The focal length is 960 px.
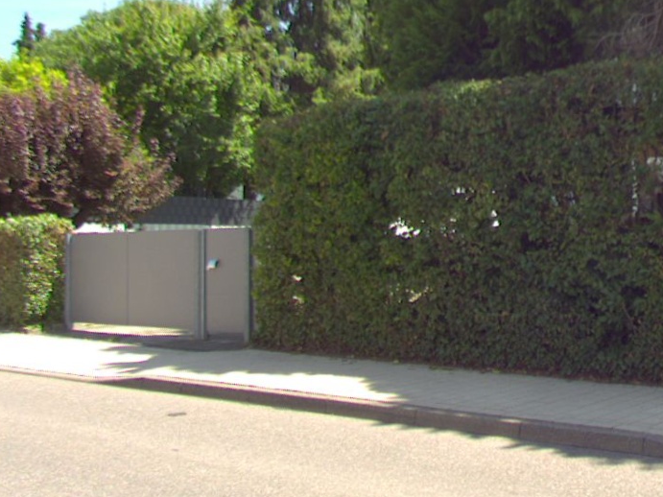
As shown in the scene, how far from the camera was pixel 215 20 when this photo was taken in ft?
74.0

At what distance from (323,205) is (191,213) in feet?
39.8

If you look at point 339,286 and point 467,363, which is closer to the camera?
point 467,363

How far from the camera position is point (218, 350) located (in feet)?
43.5

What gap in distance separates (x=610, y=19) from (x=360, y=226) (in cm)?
339

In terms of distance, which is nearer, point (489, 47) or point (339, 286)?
point (339, 286)

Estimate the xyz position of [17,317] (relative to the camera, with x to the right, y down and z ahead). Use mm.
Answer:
(-4707, 1007, 16309)

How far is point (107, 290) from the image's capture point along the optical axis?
15521mm

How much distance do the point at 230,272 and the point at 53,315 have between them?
4.43m

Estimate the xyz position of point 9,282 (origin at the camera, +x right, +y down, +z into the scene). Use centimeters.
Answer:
(-486, 49, 1641)

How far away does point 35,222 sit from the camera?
1798cm

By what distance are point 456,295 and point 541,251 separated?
0.97 meters

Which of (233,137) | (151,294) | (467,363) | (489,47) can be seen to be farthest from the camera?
(233,137)

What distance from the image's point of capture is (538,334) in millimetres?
8812

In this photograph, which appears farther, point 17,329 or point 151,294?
point 17,329

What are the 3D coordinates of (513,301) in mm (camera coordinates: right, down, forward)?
(1745, 500, 9089)

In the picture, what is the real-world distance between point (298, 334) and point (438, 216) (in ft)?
8.70

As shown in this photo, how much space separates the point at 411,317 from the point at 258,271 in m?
2.71

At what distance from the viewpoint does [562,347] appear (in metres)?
8.60

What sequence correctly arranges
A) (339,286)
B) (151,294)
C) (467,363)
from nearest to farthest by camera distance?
(467,363) < (339,286) < (151,294)

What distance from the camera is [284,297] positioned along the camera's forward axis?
1158cm

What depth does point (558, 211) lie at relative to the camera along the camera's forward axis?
28.3 feet

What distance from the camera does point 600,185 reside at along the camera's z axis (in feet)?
27.2
